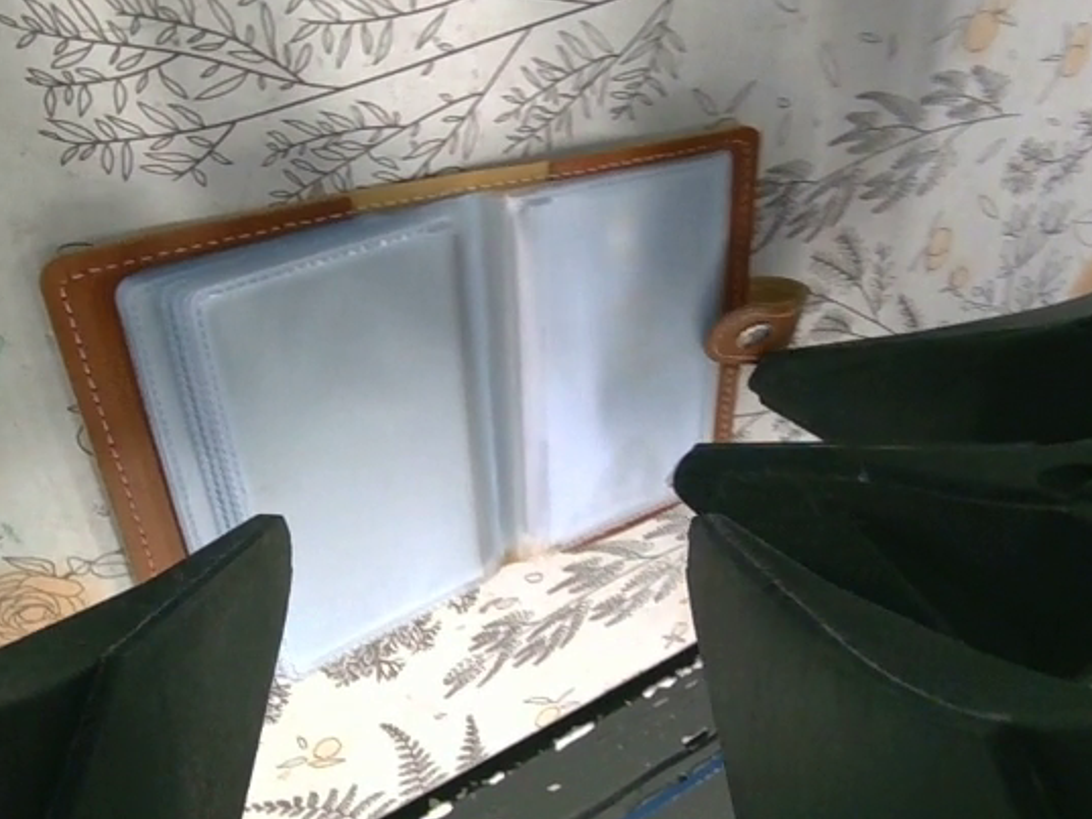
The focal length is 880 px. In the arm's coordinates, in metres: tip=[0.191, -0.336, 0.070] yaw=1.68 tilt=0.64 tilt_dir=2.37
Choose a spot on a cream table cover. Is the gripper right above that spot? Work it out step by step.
Cream table cover: pixel (249, 37)
Going straight down, the gripper lands at: (380, 407)
Offset right in the picture ≈ -0.017 m
Offset up in the picture ≈ 0.073 m
Picture right, in the arm's axes = (cos(yaw), sin(yaw)) = (cos(1.68), sin(1.68)) = (-0.109, 0.994)
Picture up, in the arm's axes = (-sin(yaw), cos(yaw)) = (-0.994, -0.109)
Move = offset right · picture right + offset up · picture up = -0.017 · (-0.109, 0.994) + 0.073 · (-0.994, -0.109) = (-0.071, -0.025) m
Target = tip + move = (0.191, -0.336) + (-0.071, -0.025) = (0.120, -0.361) m
Length of the move = √((-0.071)² + (-0.025)²) = 0.075 m
Lined up (within 0.02 m)? 0.075 ≥ 0.02, so no
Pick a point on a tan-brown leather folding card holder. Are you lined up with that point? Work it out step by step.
Tan-brown leather folding card holder: pixel (432, 383)
Going straight down, the gripper lands at: (380, 407)
Offset right in the picture ≈ 0.011 m
Offset up in the picture ≈ 0.004 m
Picture right, in the arm's axes = (cos(yaw), sin(yaw)) = (cos(1.68), sin(1.68)) = (-0.109, 0.994)
Picture up, in the arm's axes = (-sin(yaw), cos(yaw)) = (-0.994, -0.109)
Move = offset right · picture right + offset up · picture up = 0.011 · (-0.109, 0.994) + 0.004 · (-0.994, -0.109) = (-0.005, 0.010) m
Target = tip + move = (0.191, -0.336) + (-0.005, 0.010) = (0.186, -0.326) m
Length of the move = √((-0.005)² + 0.010²) = 0.011 m
Lined up (within 0.02 m)? 0.011 < 0.02, so yes
